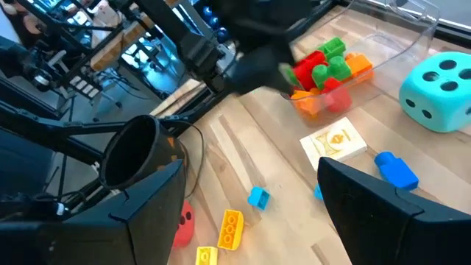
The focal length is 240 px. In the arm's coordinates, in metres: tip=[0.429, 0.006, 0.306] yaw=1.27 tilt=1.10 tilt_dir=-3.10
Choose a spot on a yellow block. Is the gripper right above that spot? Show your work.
Yellow block: pixel (232, 220)
Where the gripper would land: (368, 261)
Error right in the picture ≈ -0.200 m
Error up in the picture ≈ 0.079 m
Picture right, in the arm's axes = (cos(yaw), sin(yaw)) = (cos(1.27), sin(1.27)) = (0.296, 0.955)
Picture up, in the arm's axes = (-sin(yaw), cos(yaw)) = (-0.955, 0.296)
Move = error right × picture right + error up × picture up = -0.200 × (0.296, 0.955) + 0.079 × (-0.955, 0.296) = (-0.135, -0.168) m
New position = tip + move = (0.429, 0.006) + (-0.135, -0.168) = (0.294, -0.162) m
Length of the move = √((-0.135)² + (-0.168)²) = 0.216 m
Lined up (within 0.02 m)? 0.216 ≥ 0.02, so no
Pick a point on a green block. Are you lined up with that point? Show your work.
Green block: pixel (339, 69)
Where the gripper would land: (368, 261)
Error right in the picture ≈ 0.051 m, after correcting for the viewing angle (in raw pixels, the point is left of the landing spot)
Error up in the picture ≈ 0.290 m
Picture right, in the arm's axes = (cos(yaw), sin(yaw)) = (cos(1.27), sin(1.27)) = (0.296, 0.955)
Picture up, in the arm's axes = (-sin(yaw), cos(yaw)) = (-0.955, 0.296)
Move = error right × picture right + error up × picture up = 0.051 × (0.296, 0.955) + 0.290 × (-0.955, 0.296) = (-0.262, 0.135) m
New position = tip + move = (0.429, 0.006) + (-0.262, 0.135) = (0.167, 0.141) m
Length of the move = √((-0.262)² + 0.135²) = 0.295 m
Lined up (within 0.02 m)? 0.295 ≥ 0.02, so no
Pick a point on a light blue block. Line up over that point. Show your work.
Light blue block: pixel (436, 88)
Where the gripper would land: (368, 261)
Error right in the picture ≈ 0.149 m
Error up in the picture ≈ 0.181 m
Picture right, in the arm's axes = (cos(yaw), sin(yaw)) = (cos(1.27), sin(1.27)) = (0.296, 0.955)
Picture up, in the arm's axes = (-sin(yaw), cos(yaw)) = (-0.955, 0.296)
Move = error right × picture right + error up × picture up = 0.149 × (0.296, 0.955) + 0.181 × (-0.955, 0.296) = (-0.129, 0.196) m
New position = tip + move = (0.429, 0.006) + (-0.129, 0.196) = (0.300, 0.202) m
Length of the move = √((-0.129)² + 0.196²) = 0.235 m
Lined up already (within 0.02 m)? 0.235 ≥ 0.02, so no
